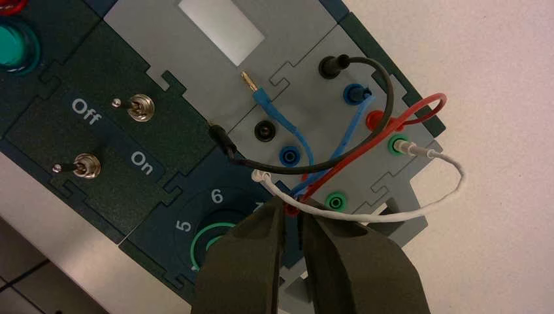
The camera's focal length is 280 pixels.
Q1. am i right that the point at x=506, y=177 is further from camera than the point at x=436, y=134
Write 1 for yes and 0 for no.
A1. 1

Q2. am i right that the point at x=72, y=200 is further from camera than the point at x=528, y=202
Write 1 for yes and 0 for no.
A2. 0

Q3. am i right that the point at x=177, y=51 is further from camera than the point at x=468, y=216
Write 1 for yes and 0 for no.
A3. 0

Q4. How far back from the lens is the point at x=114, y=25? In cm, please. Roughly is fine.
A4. roughly 16 centimetres

